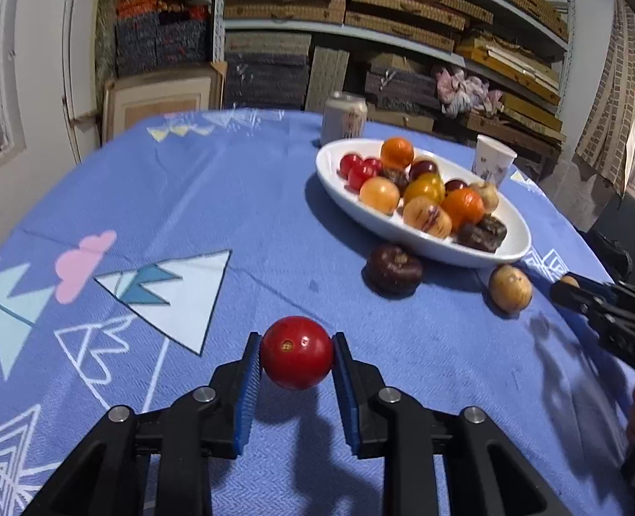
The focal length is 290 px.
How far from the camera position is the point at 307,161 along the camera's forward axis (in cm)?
36.8

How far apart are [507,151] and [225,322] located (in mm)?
483

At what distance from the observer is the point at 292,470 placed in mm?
105

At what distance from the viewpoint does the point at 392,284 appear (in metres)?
0.193

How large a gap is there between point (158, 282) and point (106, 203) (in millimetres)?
154

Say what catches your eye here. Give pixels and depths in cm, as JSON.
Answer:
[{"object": "round red tomato", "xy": [296, 352], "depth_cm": 10.5}]

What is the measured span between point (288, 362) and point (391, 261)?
120 mm

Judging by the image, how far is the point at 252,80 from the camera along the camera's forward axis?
44.50 inches

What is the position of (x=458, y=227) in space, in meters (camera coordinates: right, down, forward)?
(0.138, -0.031, 0.254)

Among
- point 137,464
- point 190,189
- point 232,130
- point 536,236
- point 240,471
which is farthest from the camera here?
point 232,130

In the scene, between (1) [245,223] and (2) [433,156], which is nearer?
(1) [245,223]

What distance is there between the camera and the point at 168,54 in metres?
1.008

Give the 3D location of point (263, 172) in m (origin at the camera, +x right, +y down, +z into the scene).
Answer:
(-0.064, -0.103, 0.326)

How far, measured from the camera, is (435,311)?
194mm

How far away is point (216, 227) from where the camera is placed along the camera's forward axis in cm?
23.4

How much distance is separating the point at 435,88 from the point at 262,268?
1.403m

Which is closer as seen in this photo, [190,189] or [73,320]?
[73,320]

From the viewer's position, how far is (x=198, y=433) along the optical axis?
0.195 ft
